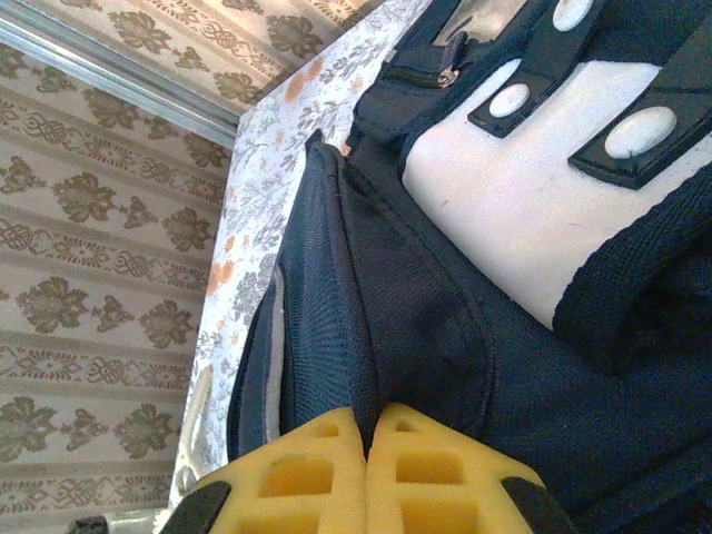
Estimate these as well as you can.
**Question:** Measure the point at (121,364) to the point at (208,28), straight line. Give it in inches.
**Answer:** 17.3

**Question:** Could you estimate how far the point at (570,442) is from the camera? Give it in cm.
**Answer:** 11.9

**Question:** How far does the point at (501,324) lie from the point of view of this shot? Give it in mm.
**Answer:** 136

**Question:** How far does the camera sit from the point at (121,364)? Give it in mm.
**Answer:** 559

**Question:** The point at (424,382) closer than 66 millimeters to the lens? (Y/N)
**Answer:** N

